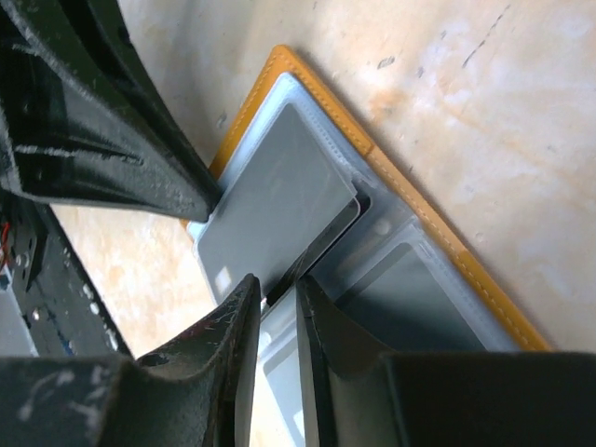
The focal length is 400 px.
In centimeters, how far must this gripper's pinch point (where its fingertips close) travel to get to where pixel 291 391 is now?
4.7

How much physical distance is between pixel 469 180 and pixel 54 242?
333 millimetres

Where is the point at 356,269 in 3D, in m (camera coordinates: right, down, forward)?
(0.020, 0.016, 0.139)

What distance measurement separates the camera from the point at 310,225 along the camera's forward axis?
0.15 metres

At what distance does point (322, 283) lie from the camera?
0.489ft

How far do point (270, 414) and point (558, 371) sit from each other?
16.4 centimetres

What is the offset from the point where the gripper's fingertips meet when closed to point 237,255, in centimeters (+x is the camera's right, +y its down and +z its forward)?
(-1.9, -0.8, 2.2)

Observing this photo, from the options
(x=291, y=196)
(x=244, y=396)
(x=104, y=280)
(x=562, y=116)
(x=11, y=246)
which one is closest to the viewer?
(x=244, y=396)

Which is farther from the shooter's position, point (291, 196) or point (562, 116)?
point (291, 196)

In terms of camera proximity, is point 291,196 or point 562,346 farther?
point 291,196

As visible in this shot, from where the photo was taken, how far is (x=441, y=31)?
0.12 metres

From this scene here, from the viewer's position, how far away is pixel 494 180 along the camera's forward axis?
11.5cm

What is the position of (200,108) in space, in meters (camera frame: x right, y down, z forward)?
(-0.049, -0.057, 0.200)

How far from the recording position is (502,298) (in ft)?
0.37

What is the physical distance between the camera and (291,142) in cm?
15.4

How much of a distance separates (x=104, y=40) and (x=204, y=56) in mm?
49

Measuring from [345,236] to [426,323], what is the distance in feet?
0.13

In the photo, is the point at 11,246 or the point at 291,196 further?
the point at 11,246

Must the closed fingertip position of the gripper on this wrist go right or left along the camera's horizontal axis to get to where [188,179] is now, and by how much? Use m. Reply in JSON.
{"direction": "left", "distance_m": 0.038}

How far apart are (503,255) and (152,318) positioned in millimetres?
197

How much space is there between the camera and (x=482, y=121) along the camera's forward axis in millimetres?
117

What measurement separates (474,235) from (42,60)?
0.528 ft

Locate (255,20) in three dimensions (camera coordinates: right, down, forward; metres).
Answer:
(-0.018, -0.088, 0.173)

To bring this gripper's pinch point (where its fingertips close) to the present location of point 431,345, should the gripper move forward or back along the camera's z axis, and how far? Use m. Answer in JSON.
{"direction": "back", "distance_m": 0.026}

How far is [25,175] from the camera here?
0.16m

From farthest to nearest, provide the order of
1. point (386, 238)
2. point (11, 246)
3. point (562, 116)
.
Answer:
point (11, 246) → point (386, 238) → point (562, 116)

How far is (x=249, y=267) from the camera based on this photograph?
0.545ft
